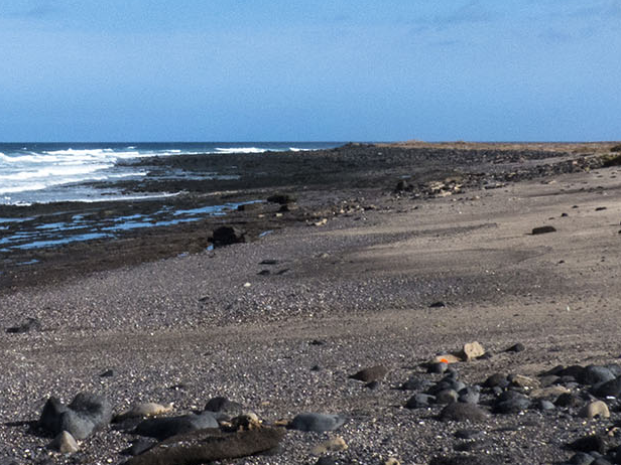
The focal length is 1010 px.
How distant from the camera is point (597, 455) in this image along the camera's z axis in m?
6.72

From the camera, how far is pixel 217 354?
10.7 meters

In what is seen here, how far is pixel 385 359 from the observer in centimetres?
1003

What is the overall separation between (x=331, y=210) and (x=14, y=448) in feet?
69.9

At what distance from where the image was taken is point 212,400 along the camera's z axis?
8.42 m

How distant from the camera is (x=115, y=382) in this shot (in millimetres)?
9513

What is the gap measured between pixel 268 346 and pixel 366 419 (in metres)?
3.20

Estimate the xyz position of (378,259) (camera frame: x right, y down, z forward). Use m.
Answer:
(1.05, 0.42, 17.04)

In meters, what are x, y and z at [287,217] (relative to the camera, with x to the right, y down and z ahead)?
(-0.68, -0.40, 27.47)

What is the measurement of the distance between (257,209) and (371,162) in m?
44.3

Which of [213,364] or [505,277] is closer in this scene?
[213,364]

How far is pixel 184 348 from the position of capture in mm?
11140

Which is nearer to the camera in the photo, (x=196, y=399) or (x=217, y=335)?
(x=196, y=399)

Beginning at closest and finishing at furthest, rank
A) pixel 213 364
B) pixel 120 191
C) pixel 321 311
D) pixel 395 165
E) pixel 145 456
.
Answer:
pixel 145 456, pixel 213 364, pixel 321 311, pixel 120 191, pixel 395 165

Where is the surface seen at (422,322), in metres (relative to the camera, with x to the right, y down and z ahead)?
(1.22, 1.01, 11.92)

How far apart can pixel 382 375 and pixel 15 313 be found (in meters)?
6.58

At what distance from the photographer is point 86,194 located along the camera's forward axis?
42599mm

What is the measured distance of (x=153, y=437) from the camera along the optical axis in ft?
24.6

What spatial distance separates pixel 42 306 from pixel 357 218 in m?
12.0

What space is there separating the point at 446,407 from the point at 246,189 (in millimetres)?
37286

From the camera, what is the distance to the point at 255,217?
92.2 ft

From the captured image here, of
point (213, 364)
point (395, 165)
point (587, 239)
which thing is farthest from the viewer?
point (395, 165)

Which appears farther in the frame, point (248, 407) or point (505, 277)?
point (505, 277)
